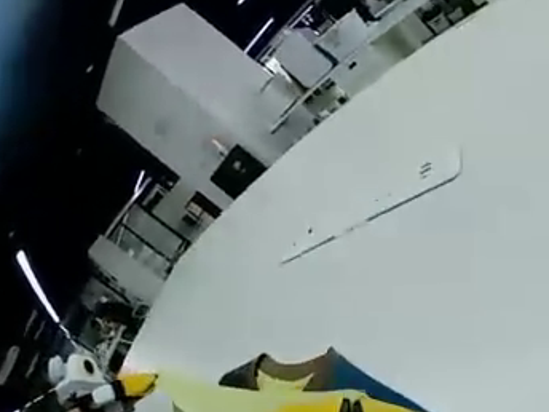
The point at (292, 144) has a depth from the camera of 304 centimeters.
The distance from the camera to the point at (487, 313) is 16 centimeters.
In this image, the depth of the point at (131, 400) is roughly 36 centimeters.
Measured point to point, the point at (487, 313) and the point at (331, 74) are 223 centimeters apart.
